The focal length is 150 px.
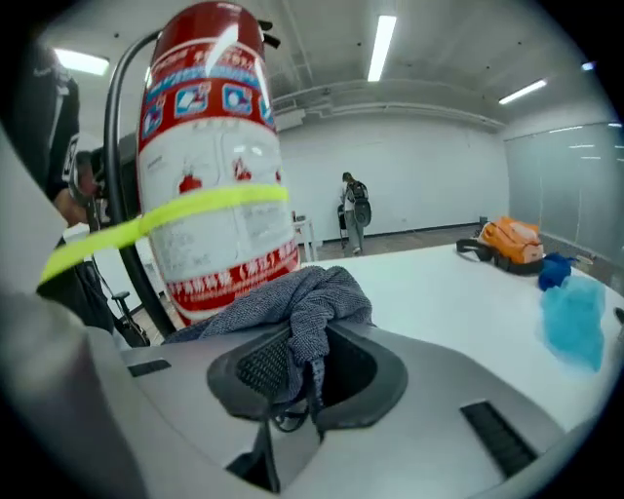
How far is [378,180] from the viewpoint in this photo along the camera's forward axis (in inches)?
120.20

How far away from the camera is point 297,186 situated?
11.341 ft

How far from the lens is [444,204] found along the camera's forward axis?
2868mm

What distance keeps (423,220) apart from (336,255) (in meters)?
2.507

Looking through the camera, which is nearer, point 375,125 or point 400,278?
point 400,278

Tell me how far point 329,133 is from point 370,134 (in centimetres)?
93.4

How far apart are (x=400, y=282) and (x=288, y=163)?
148.12 inches

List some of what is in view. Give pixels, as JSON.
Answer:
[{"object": "grey cloth", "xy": [316, 293]}]

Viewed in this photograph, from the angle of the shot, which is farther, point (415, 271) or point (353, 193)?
point (353, 193)

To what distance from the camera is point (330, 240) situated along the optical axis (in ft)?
12.363

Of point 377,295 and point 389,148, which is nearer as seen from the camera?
point 377,295

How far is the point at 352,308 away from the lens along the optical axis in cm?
9.7

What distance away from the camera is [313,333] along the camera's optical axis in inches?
3.21

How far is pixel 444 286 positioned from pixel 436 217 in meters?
4.119

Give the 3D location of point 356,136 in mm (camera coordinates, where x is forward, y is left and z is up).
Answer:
(2800, -1031, 2508)

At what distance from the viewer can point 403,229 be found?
331.6 cm

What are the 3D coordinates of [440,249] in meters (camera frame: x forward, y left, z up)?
(0.370, -0.400, -0.008)

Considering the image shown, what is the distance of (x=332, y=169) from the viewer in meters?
3.165
